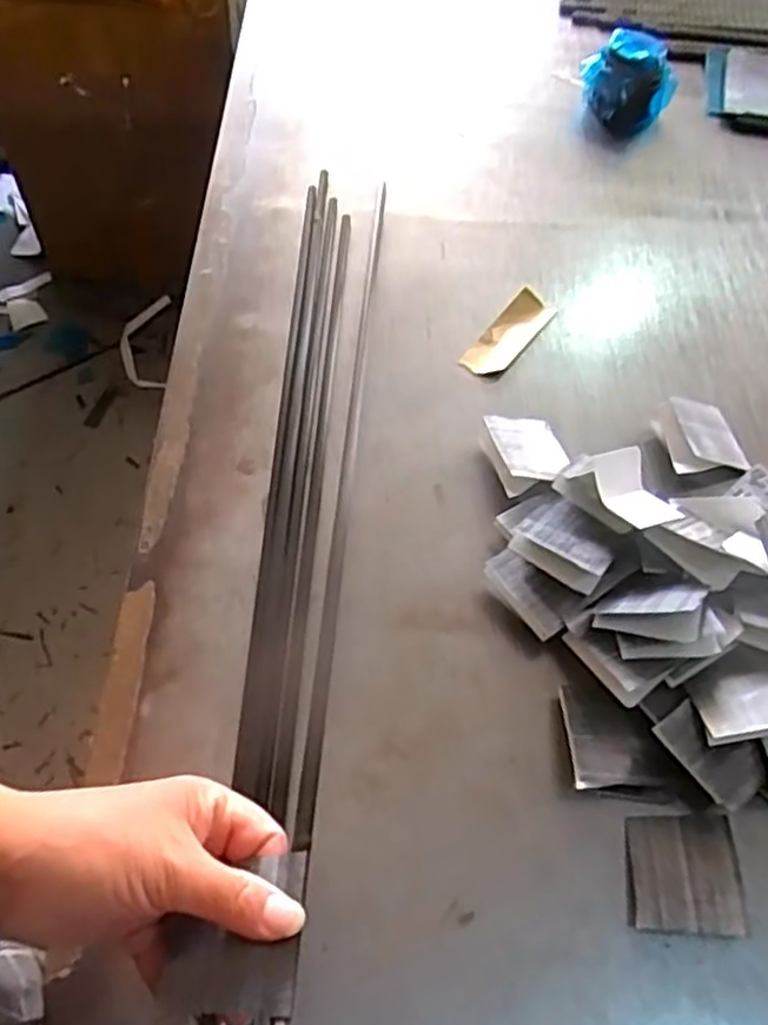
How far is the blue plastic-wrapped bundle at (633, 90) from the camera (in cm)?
72.1
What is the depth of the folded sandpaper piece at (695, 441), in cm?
54.2
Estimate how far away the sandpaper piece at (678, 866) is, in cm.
41.1
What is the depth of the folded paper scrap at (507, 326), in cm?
59.2
